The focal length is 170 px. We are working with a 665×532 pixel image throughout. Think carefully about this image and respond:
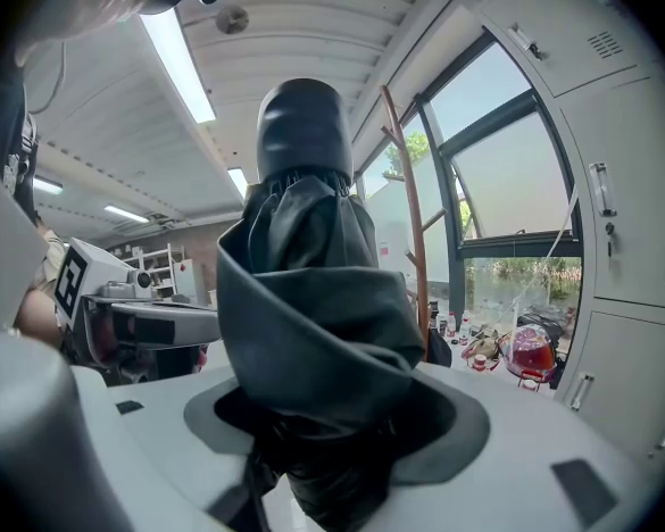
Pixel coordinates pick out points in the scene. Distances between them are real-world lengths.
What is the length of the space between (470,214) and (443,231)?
0.887ft

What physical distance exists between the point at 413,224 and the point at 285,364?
535 mm

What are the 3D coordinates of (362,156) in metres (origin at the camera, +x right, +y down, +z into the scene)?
(0.436, -1.652, 2.327)

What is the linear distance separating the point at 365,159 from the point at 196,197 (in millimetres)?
3459

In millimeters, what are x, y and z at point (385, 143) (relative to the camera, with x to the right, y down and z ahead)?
(690, -1609, 1940)

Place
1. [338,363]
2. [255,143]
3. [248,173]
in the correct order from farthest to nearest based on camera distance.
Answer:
[248,173]
[255,143]
[338,363]

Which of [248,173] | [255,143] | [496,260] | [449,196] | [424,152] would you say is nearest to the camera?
[496,260]

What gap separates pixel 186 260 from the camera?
3.25 m

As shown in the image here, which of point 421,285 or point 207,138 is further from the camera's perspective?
point 207,138

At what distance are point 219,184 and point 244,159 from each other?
93.1 cm

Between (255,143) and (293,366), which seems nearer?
(293,366)

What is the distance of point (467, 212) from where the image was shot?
45.78 inches

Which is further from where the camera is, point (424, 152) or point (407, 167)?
point (424, 152)

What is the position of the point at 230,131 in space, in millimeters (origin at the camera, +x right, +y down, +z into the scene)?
(-1279, -1695, 1665)

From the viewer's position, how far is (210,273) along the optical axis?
3762 millimetres

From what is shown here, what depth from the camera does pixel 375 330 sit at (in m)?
0.07

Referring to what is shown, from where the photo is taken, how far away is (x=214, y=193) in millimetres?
3089

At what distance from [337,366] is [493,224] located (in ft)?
5.04

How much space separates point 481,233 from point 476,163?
0.55 metres

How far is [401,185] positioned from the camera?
185.4 cm

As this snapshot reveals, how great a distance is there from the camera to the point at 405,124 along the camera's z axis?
59.86 inches

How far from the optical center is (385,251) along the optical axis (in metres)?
1.31

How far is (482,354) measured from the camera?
2.440 feet
